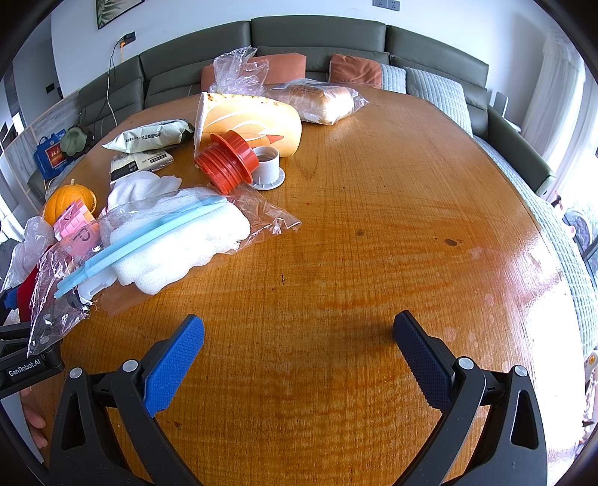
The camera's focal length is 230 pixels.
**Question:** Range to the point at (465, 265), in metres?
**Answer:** The camera is 0.131 metres from the point at (465, 265).

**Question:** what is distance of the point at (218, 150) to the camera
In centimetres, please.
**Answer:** Close to 12.8 centimetres.

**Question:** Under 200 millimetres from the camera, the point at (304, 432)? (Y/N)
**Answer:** Y

